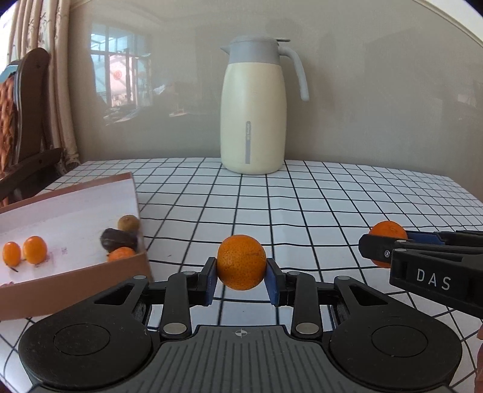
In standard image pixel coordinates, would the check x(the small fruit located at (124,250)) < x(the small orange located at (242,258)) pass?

Yes.

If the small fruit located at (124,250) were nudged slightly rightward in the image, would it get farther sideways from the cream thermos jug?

No.

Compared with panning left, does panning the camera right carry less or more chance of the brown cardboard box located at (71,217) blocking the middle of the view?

Less.

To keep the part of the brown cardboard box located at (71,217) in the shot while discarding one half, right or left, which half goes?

Right.

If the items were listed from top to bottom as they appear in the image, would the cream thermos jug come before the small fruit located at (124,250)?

Yes.

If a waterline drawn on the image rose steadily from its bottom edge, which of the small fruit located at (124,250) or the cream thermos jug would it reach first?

The small fruit.

